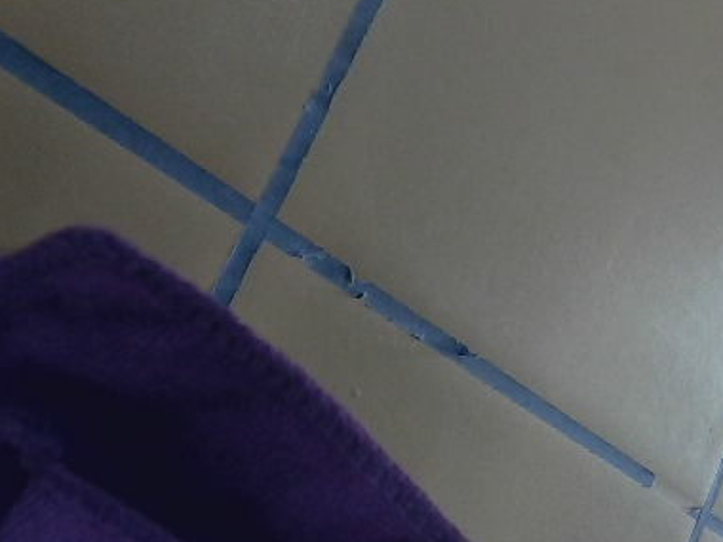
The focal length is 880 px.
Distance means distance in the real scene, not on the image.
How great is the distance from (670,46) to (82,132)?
33.4 cm

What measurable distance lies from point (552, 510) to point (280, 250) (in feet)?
0.759

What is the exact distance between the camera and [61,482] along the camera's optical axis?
267 mm

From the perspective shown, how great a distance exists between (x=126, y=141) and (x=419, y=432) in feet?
0.618

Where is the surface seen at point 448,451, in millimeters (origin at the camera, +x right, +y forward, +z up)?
(42, 429, -89)

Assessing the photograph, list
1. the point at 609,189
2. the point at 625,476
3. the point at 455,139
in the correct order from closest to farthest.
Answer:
the point at 455,139 < the point at 609,189 < the point at 625,476

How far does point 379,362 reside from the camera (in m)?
0.399

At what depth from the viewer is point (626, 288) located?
19.62 inches

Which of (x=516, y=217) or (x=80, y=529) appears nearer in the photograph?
(x=80, y=529)

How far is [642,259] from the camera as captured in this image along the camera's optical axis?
1.654 ft

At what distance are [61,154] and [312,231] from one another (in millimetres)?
103

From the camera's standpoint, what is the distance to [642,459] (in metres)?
0.526

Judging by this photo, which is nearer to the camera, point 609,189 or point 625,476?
point 609,189

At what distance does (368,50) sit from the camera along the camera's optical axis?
0.378 metres

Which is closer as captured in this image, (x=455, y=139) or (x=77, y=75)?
(x=77, y=75)

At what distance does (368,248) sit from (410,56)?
85 millimetres

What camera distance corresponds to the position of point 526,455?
18.24 inches

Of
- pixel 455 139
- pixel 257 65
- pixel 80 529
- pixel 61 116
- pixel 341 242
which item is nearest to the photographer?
pixel 80 529

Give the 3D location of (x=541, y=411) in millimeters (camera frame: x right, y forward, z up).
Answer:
(97, 467, -76)

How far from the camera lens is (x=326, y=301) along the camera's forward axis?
0.378 metres

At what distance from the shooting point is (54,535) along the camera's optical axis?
0.264 metres

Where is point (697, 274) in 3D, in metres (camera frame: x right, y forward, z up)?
(0.209, 0.538, -0.002)

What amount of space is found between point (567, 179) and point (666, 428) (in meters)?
0.186
